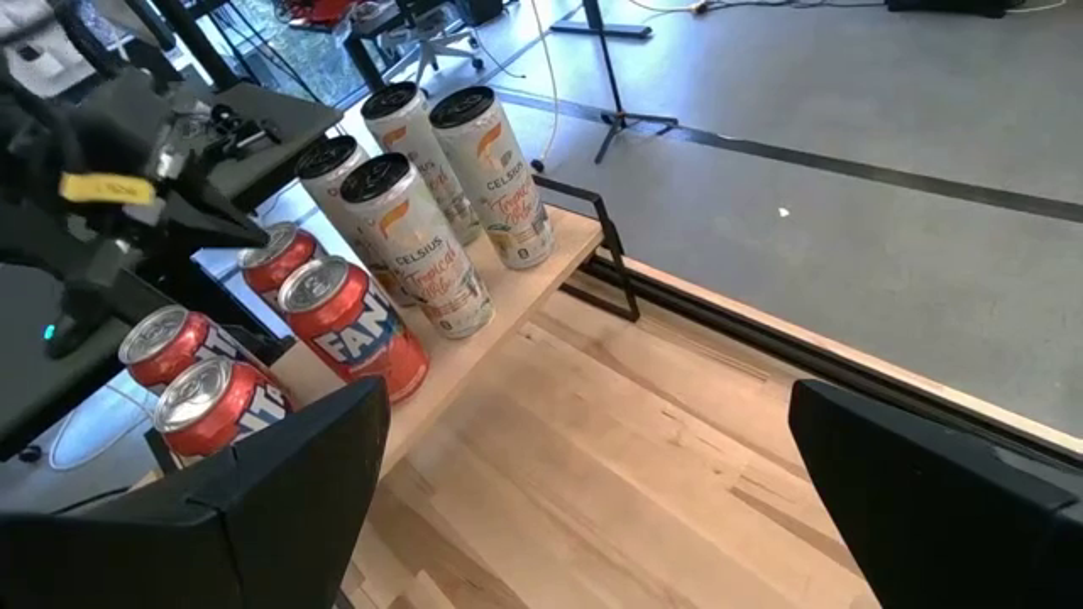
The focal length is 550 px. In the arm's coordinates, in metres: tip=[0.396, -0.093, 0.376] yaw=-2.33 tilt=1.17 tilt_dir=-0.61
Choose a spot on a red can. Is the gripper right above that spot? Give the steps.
Red can: at (344, 318)
Where the gripper would land: below the image
Offset right in the image ≈ -0.204 m
Offset up in the image ≈ 0.194 m
Image right, in the arm's axes = (cos(yaw), sin(yaw)) = (cos(-2.33), sin(-2.33)) = (-0.688, -0.725)
Image up, in the arm's axes = (-sin(yaw), cos(yaw)) = (0.725, -0.688)
Move = offset right × image right + offset up × image up = -0.204 × (-0.688, -0.725) + 0.194 × (0.725, -0.688) = (0.281, 0.014) m
Target = tip + move = (0.396, -0.093) + (0.281, 0.014) = (0.677, -0.079) m
Distance to move = √(0.281² + 0.014²) = 0.281 m
Lined up (within 0.02 m)? 0.281 ≥ 0.02, so no
